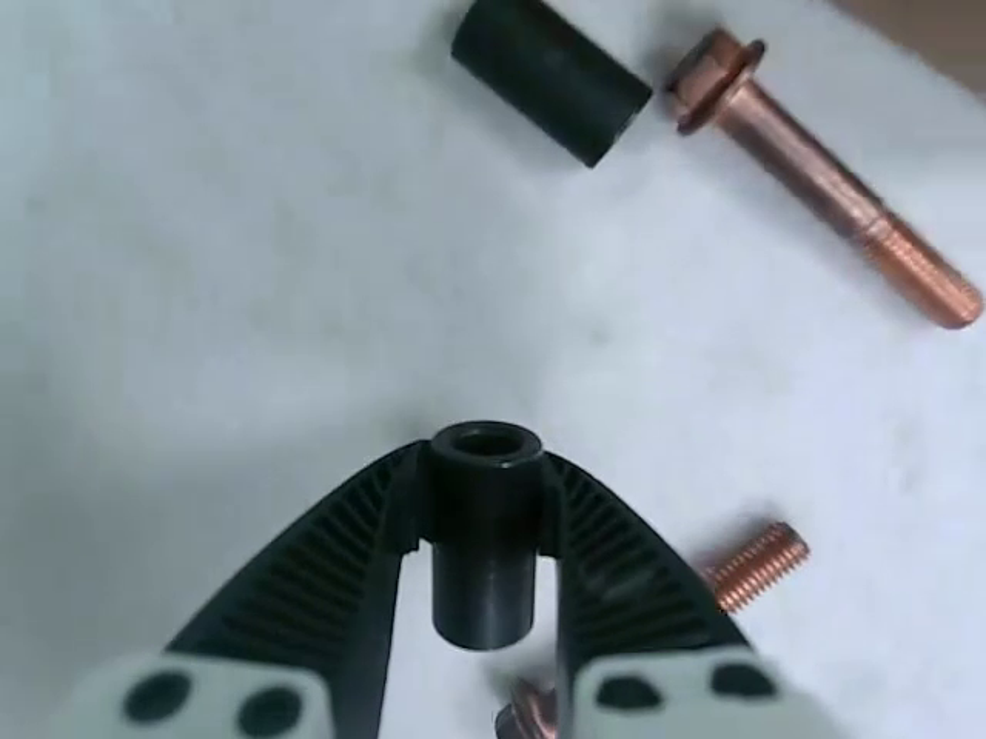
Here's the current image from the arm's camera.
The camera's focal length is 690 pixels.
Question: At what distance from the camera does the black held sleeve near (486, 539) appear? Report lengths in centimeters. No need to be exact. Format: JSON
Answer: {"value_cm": 12}

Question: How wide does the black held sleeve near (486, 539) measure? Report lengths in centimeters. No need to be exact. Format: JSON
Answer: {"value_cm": 2}

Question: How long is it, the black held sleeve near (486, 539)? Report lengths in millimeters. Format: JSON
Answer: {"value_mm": 42}

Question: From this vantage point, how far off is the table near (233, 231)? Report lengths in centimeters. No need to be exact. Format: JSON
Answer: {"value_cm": 14}

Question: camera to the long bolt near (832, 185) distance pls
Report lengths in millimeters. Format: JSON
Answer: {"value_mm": 128}

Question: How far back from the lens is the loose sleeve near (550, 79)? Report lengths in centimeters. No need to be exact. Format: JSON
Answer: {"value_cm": 12}

